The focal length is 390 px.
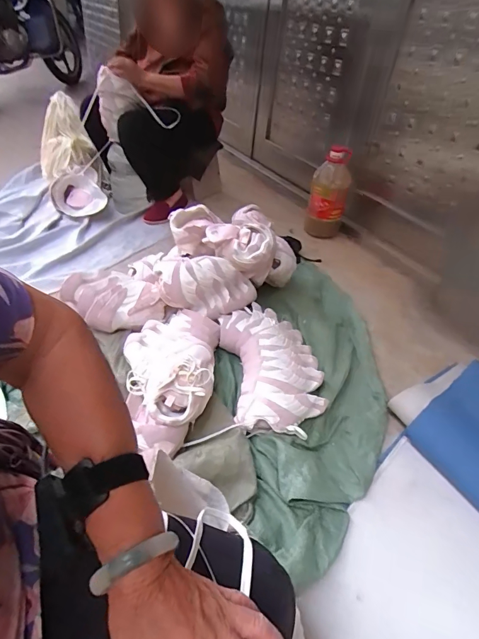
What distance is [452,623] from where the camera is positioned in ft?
2.205

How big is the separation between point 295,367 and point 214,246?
1.606 feet

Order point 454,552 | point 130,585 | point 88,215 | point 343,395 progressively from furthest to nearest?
1. point 88,215
2. point 343,395
3. point 454,552
4. point 130,585

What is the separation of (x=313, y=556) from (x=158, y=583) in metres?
0.548

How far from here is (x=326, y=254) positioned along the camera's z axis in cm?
160.1

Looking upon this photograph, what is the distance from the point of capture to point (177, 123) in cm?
149.7

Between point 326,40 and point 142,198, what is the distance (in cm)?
96.2

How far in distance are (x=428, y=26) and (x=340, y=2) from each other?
15.36 inches

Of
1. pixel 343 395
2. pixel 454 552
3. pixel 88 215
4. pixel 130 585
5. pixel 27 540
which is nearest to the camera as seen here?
pixel 130 585

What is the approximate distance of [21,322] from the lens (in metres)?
0.288

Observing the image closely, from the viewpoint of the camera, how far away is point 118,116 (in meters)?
1.382

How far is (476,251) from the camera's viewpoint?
1305 mm

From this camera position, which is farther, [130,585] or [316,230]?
[316,230]

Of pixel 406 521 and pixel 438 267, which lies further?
pixel 438 267

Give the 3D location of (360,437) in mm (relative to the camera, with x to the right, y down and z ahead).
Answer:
(283, 275, 905)

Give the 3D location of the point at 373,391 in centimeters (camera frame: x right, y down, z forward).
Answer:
(34.9, 18.6, 100.8)

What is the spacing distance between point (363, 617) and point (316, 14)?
6.740 ft

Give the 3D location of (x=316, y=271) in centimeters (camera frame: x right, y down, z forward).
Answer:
(27.5, -17.1, 139.1)

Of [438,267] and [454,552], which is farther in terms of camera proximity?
[438,267]

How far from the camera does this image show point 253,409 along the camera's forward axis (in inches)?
33.54

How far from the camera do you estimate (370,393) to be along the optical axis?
3.295ft

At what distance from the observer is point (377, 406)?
37.99 inches

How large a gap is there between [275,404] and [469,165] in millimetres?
1058
